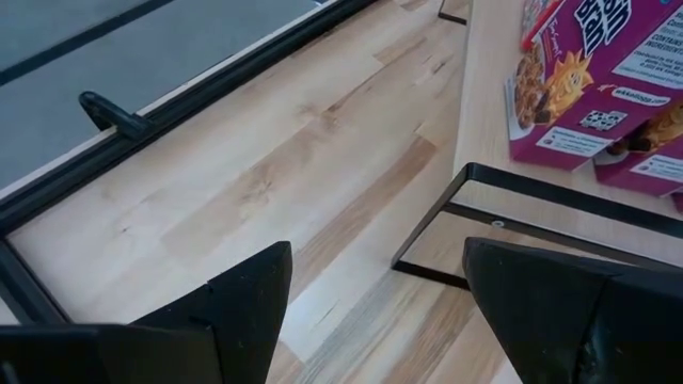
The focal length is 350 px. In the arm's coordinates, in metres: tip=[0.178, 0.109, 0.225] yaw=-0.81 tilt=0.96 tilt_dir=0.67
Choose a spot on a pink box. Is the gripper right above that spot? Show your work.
Pink box: at (596, 80)
Going straight down, the gripper lands at: (323, 366)
Error right in the image ≈ 0.109 m
Error up in the image ≈ 0.092 m
Image right, in the arm's axes = (cos(yaw), sin(yaw)) = (cos(-0.81), sin(-0.81)) = (0.689, -0.724)
Image up, in the arm's axes = (-sin(yaw), cos(yaw)) = (0.724, 0.689)
Move = error right × image right + error up × image up = 0.109 × (0.689, -0.724) + 0.092 × (0.724, 0.689) = (0.142, -0.016) m
Target = tip + move = (0.178, 0.109) + (0.142, -0.016) = (0.320, 0.093) m
Distance to move = √(0.142² + (-0.016)²) = 0.143 m
Lined up (within 0.02 m)? 0.143 ≥ 0.02, so no
